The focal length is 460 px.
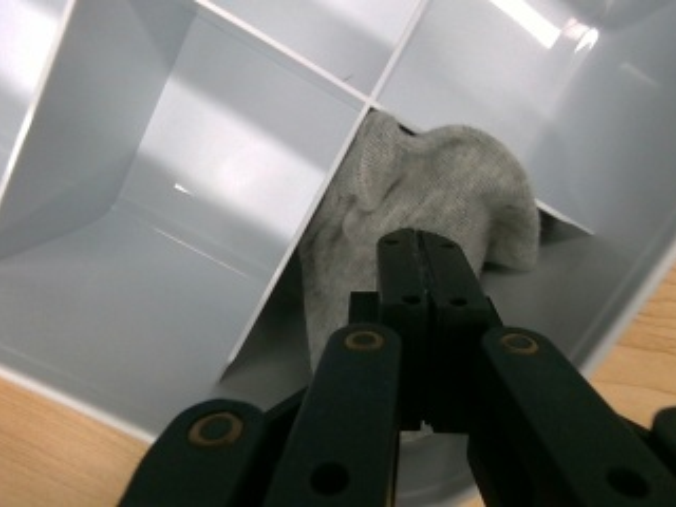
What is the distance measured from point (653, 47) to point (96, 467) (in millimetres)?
242

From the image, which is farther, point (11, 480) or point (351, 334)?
point (11, 480)

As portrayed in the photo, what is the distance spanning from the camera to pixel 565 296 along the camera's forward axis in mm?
100

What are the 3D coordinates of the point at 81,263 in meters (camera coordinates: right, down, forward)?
(-0.069, 0.003, 0.130)

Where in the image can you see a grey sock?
(436, 191)

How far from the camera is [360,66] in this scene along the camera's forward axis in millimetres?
144

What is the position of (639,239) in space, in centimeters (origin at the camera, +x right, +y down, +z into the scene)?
(6.0, -0.3, 8.6)

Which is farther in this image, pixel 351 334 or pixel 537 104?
pixel 537 104

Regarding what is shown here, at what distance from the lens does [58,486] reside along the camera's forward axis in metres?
0.20

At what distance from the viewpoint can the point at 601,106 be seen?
12.2cm

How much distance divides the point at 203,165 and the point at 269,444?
0.383ft

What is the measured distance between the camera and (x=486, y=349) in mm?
66

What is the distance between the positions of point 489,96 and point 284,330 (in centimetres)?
9.9

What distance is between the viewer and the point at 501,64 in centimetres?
14.1

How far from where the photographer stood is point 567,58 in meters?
0.14

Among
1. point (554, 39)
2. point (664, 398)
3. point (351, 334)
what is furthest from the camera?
point (664, 398)

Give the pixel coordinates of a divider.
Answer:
(140,159)

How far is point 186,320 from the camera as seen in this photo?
0.426ft

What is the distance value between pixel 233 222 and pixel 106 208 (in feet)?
0.13
